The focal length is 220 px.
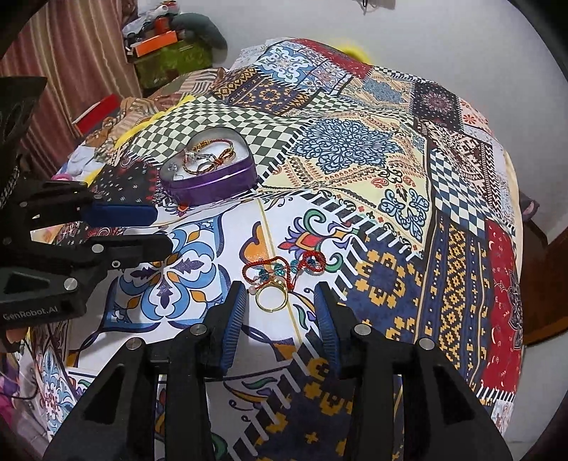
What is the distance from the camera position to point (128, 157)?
27.2 cm

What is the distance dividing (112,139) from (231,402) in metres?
0.85

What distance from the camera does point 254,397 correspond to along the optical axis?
84 millimetres

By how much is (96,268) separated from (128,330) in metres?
0.04

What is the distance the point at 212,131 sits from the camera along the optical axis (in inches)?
9.18

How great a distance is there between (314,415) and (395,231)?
139 millimetres

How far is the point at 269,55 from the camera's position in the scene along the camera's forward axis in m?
0.38

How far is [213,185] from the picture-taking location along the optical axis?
0.19m

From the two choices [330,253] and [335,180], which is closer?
[330,253]

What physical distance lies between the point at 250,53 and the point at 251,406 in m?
0.65

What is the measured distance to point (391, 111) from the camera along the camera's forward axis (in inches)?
12.76

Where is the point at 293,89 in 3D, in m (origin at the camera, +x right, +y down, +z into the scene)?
(0.035, -0.298, 0.379)

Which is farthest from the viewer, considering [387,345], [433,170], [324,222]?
[433,170]

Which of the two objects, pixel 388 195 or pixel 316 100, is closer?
pixel 388 195

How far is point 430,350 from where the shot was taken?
5.9 cm

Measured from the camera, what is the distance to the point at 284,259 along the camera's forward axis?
0.445ft

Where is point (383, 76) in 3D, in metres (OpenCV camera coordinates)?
(0.317, -0.472, 0.468)

